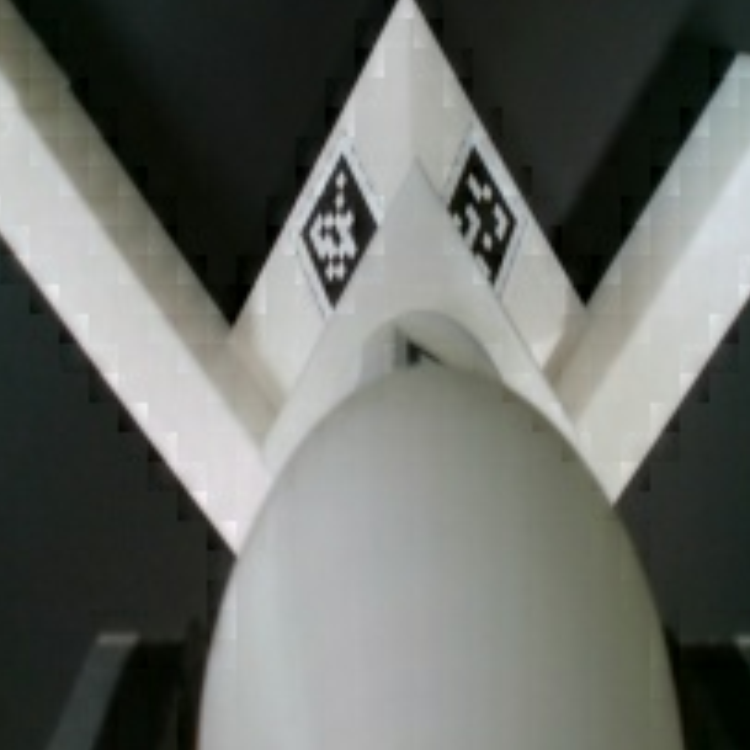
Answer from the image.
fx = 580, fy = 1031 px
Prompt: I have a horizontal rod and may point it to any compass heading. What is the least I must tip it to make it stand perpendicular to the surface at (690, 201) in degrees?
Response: 0 deg

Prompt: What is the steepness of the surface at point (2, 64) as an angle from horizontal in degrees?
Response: 89 deg

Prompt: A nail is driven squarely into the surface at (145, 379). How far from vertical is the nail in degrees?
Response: 0 deg

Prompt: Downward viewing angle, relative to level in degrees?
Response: 70 deg

